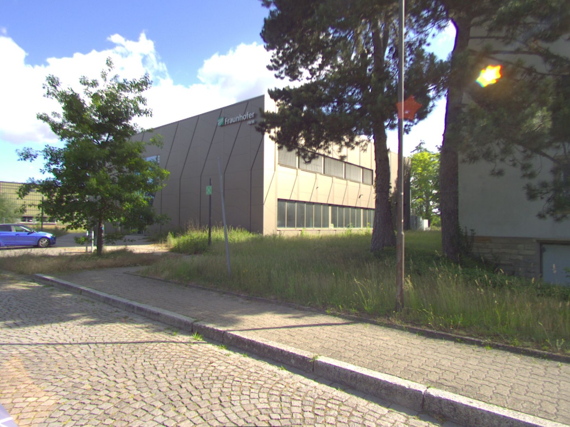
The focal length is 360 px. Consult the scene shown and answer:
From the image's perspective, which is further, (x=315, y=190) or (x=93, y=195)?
(x=315, y=190)

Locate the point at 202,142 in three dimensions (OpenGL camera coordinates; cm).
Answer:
(-668, 559, -2813)

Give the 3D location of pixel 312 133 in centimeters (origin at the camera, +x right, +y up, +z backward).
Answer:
(83, 235, -1088)

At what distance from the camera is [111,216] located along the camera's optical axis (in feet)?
40.7

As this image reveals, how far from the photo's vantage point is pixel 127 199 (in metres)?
11.7

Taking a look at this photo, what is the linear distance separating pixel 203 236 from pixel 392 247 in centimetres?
1060

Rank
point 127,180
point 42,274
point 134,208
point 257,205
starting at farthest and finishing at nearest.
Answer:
point 257,205 → point 134,208 → point 127,180 → point 42,274

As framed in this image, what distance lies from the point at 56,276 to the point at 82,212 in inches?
164

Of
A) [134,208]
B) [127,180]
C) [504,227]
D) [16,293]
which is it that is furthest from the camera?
[504,227]

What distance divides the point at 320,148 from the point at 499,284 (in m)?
5.80

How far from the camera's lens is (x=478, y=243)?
16409mm

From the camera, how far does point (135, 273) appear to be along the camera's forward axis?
31.6ft

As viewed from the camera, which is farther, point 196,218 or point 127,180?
point 196,218

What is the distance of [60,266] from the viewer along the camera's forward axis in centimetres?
1008

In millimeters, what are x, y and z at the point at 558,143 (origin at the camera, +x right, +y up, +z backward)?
(5707, 1436, -7922)

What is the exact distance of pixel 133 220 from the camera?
1309 centimetres

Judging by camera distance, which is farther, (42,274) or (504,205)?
(504,205)

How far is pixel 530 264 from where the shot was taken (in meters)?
15.3

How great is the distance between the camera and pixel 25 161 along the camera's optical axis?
11274mm

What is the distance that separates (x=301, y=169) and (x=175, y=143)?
11272 millimetres

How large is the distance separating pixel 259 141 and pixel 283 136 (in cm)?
1356

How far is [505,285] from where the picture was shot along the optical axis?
7655 millimetres

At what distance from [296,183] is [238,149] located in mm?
5126
